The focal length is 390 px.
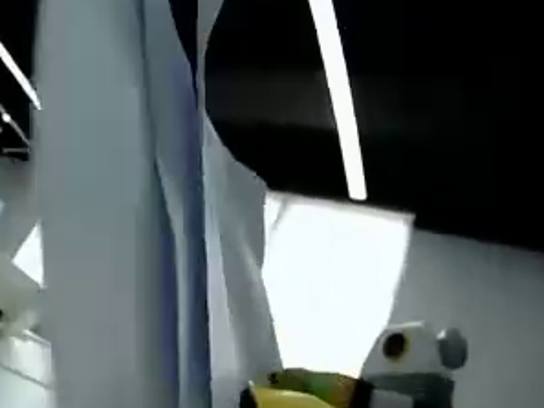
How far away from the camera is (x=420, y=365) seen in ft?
0.876

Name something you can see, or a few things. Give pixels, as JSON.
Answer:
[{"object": "upright papers", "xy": [143, 242]}]

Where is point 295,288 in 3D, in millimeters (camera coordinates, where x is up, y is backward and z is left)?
(-626, -2842, -184)

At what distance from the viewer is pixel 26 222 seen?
415.3cm

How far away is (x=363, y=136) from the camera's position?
277.9 centimetres

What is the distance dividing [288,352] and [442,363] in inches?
95.86

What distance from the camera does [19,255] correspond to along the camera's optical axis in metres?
3.804

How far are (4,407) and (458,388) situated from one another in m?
2.469

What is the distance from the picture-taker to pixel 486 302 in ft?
7.594

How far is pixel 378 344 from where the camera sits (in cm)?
29.7

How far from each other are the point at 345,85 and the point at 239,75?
1.029m

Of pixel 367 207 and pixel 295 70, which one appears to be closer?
pixel 295 70

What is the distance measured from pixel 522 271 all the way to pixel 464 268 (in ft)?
1.556

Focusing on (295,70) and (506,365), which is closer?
(506,365)

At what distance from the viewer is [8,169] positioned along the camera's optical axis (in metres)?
5.081

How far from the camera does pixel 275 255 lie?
121.27 inches

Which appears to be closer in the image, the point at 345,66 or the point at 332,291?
the point at 345,66

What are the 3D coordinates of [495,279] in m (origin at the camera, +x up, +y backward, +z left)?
(-0.525, -2.398, -1.610)
